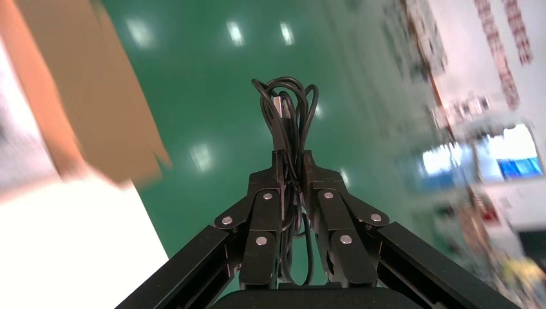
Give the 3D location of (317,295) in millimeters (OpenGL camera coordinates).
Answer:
(10, -32, -65)

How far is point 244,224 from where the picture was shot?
10.3cm

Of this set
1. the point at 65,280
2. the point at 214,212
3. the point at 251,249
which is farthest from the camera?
the point at 214,212

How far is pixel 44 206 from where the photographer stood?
12.97 inches

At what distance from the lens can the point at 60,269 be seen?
0.33 meters

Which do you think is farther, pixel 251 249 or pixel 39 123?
pixel 39 123

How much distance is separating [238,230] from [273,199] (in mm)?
20

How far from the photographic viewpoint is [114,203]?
15.32 inches

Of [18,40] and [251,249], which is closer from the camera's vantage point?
[251,249]

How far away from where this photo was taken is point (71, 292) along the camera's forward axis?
1.082 ft

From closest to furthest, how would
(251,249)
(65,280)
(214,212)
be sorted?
(251,249), (65,280), (214,212)

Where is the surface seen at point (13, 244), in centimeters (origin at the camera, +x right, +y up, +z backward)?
(-28.6, -9.5, -30.4)

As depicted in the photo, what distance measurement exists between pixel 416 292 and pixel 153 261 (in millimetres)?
409

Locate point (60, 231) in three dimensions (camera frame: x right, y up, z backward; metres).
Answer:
(-0.260, -0.090, -0.338)

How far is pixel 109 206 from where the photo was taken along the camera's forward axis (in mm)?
384

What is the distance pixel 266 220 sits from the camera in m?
0.10

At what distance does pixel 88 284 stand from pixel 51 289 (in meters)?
0.04

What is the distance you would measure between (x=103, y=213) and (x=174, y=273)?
1.190ft

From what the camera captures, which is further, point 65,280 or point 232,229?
point 65,280

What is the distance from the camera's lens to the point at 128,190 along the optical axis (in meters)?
0.41

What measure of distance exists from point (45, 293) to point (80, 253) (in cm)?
5.0

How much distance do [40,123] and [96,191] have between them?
4.15 inches

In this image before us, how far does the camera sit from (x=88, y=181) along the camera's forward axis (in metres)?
0.37
